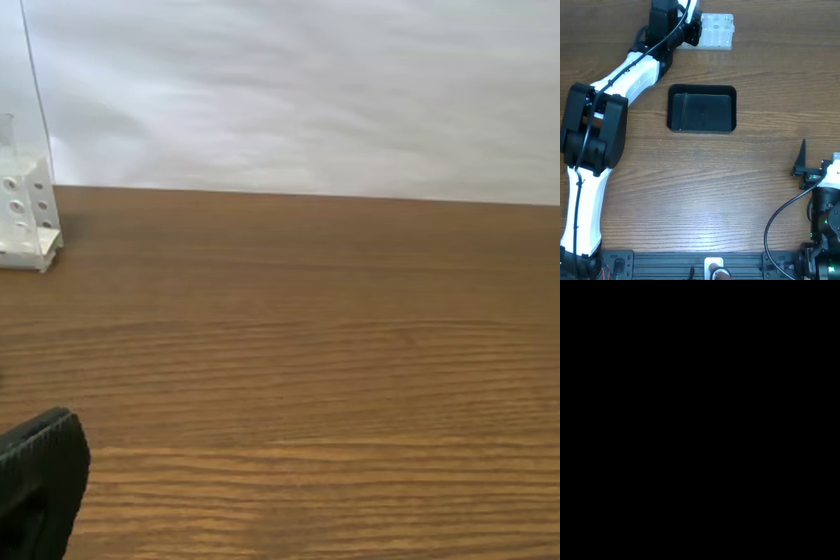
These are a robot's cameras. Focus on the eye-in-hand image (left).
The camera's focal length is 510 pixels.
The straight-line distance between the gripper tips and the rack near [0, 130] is 17.1 in.
